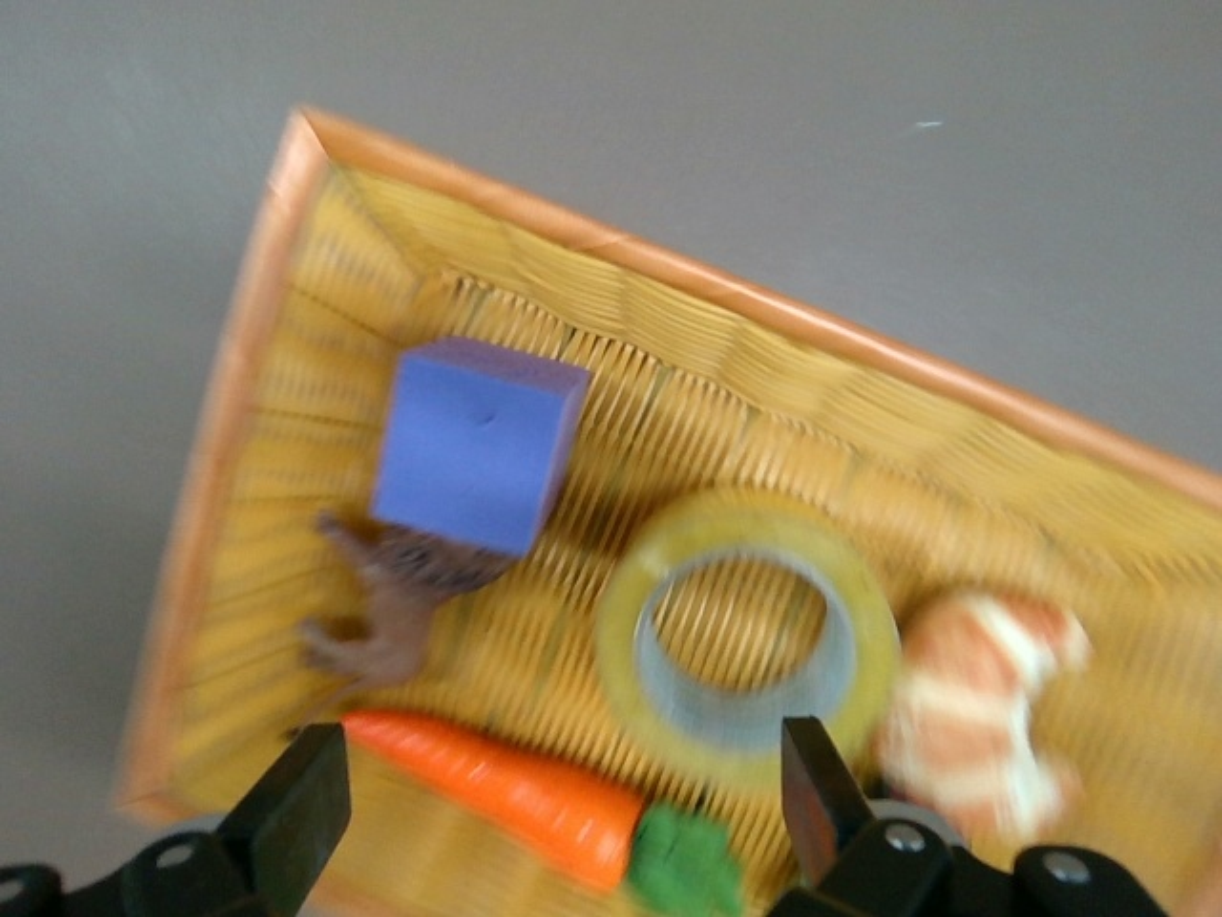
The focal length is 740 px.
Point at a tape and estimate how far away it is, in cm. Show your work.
Location: (715, 734)
Opposite edges: (600, 608), (894, 669)
Apparent size = sqrt((894 - 600)^2 + (669 - 608)^2) = 300 px
Real size: about 11.2 cm
Distance from the camera = focal length * real size / apparent size = 740 * 11.2 / 300 = 27.6 cm
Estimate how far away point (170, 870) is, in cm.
9.9
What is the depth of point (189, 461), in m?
0.342
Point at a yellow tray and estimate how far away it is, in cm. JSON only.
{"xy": [957, 478], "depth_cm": 29.0}
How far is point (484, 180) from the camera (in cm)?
23.7
